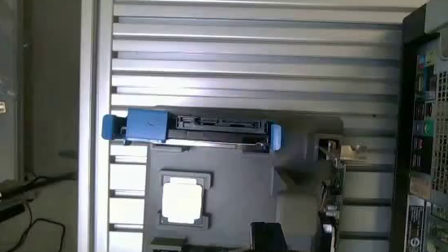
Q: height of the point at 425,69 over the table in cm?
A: 3.5 centimeters
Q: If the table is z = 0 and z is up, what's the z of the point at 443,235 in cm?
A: 4.9 centimeters
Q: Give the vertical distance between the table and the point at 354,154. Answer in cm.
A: 12.4 centimeters
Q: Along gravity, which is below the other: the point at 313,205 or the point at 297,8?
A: the point at 297,8
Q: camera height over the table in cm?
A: 36.1 centimeters
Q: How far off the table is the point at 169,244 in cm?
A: 2.3 centimeters
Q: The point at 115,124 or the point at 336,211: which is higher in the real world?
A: the point at 115,124
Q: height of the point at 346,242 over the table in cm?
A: 0.0 centimeters
